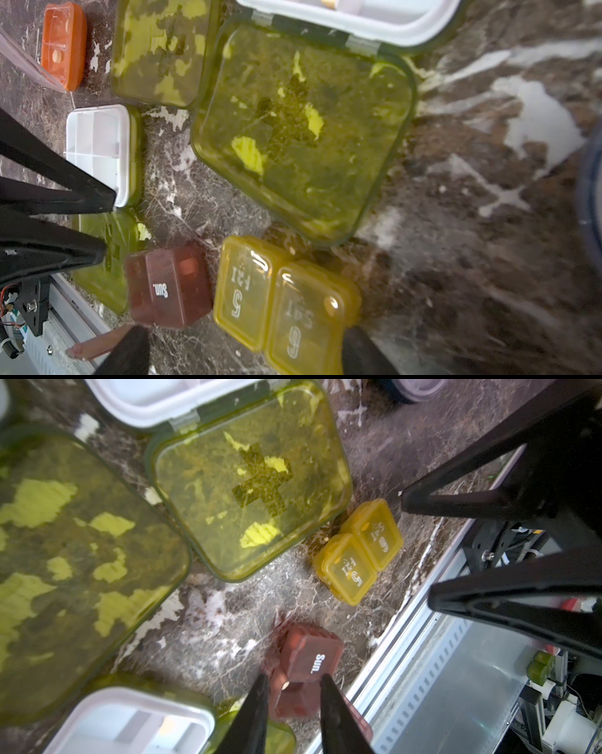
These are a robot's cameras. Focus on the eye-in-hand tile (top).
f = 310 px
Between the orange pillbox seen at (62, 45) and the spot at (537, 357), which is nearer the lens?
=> The closer one is the spot at (537, 357).
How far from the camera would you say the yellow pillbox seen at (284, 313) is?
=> Depth: 12.3 centimetres.
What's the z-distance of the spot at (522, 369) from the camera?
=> I'd estimate 11.2 centimetres.
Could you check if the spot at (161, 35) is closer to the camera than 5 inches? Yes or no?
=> No.
